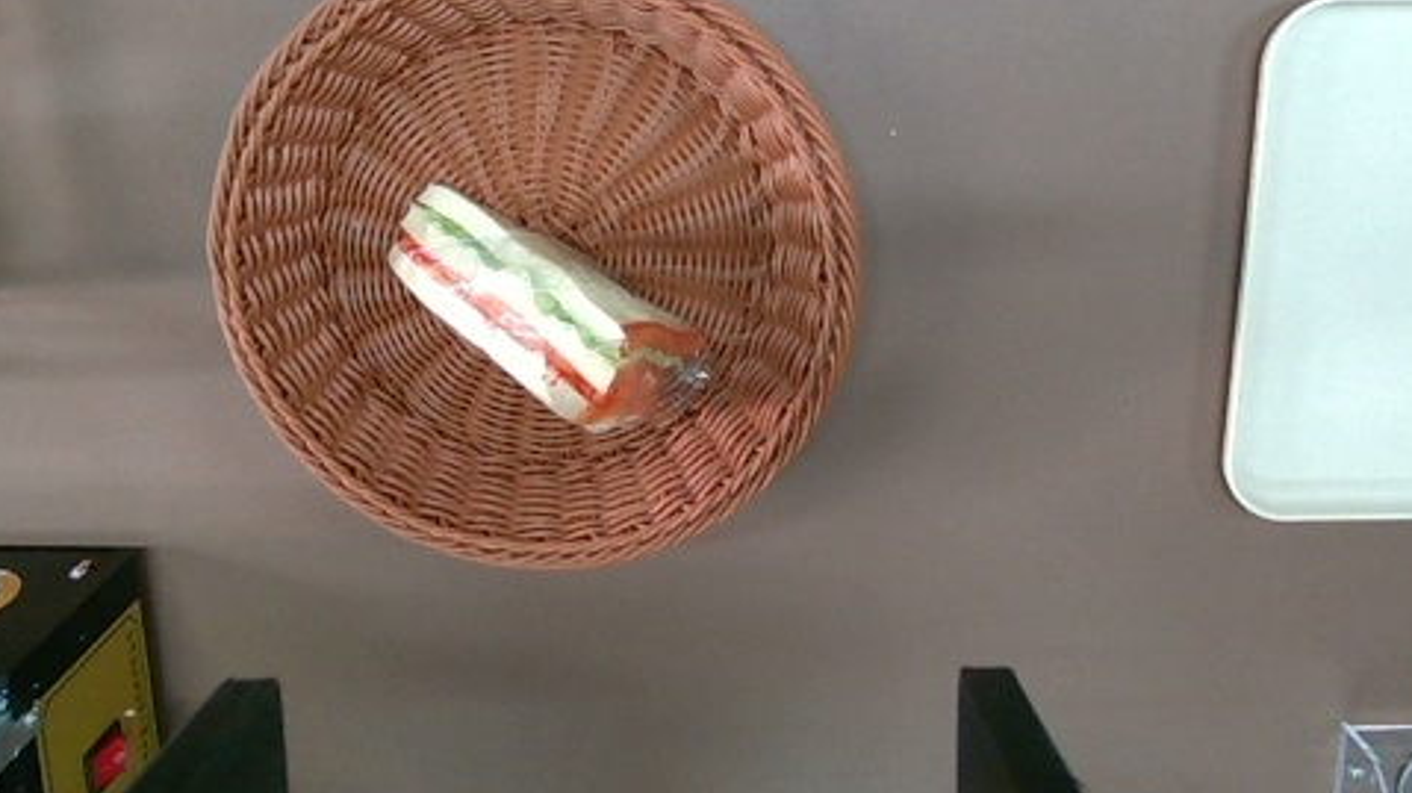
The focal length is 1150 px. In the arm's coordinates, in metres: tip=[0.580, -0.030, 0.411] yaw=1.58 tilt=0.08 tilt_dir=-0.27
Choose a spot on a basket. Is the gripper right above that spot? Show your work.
Basket: pixel (561, 78)
Where the gripper would land: (686, 180)
Error right in the image: about -0.058 m
Error up in the image: about 0.050 m
Image right, in the arm's axes = (cos(yaw), sin(yaw)) = (cos(1.58), sin(1.58)) = (-0.009, 1.000)
Image up, in the arm's axes = (-sin(yaw), cos(yaw)) = (-1.000, -0.009)
Move = error right * image right + error up * image up = -0.058 * (-0.009, 1.000) + 0.050 * (-1.000, -0.009) = (-0.049, -0.058) m
Goal = tip + move = (0.580, -0.030) + (-0.049, -0.058) = (0.531, -0.088) m
Length of the move = sqrt((-0.049)^2 + (-0.058)^2) = 0.076 m
Lined up (within 0.02 m)? 0.076 >= 0.02, so no
